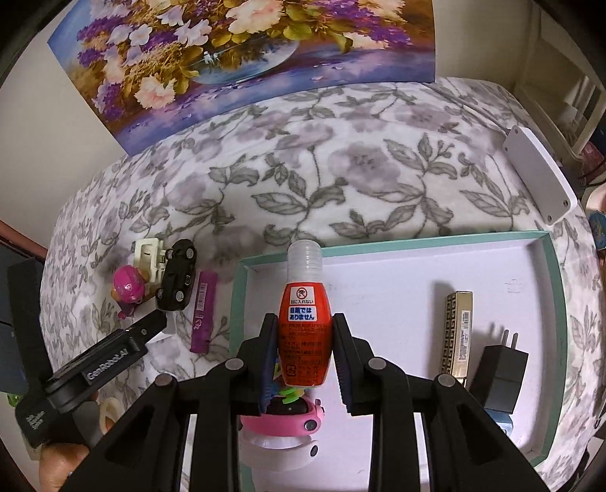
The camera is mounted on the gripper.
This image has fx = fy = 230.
> Give me the depth of the orange bottle near x=305, y=333. Give it in cm.
10
> Work out whether the point at x=221, y=357 or the point at x=410, y=86 is the more distant one.
point at x=410, y=86
> How far back from the lens is the point at x=397, y=285 in cm?
17
> Give me the range from the camera to the point at x=258, y=127. Give it in cm.
28
> I need to know: is the point at x=428, y=371 nearer the camera than the point at x=164, y=295 is?
Yes
> how far apart the orange bottle near x=305, y=333 and the point at x=397, y=285
Give it in cm.
10
> what is distance of the point at x=190, y=325 to the camera
Give it in cm.
20
